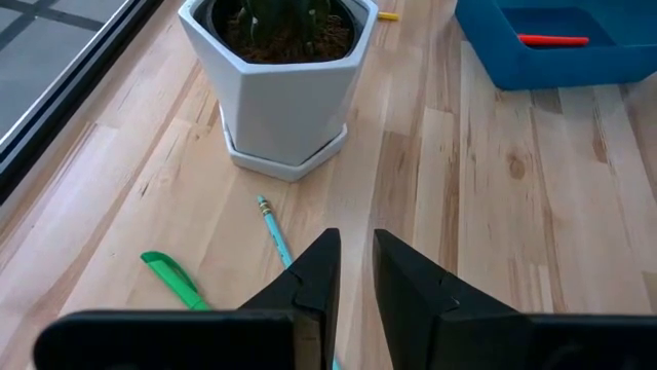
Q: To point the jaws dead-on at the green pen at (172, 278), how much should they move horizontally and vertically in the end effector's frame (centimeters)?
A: Move the gripper 13.7 centimeters to the left and 10.3 centimeters down.
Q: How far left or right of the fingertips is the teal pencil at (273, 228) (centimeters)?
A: About 6.2 centimeters to the left, I think.
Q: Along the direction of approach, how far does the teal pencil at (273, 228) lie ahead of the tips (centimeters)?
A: 17.1 centimeters from the fingertips.
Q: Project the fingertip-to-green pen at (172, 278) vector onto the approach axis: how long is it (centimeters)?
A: Close to 12.8 centimeters.
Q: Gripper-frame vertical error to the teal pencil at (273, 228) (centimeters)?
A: For the arm to point straight at the teal pencil at (273, 228), its up/down shift in the tool frame is 8.1 centimeters down.
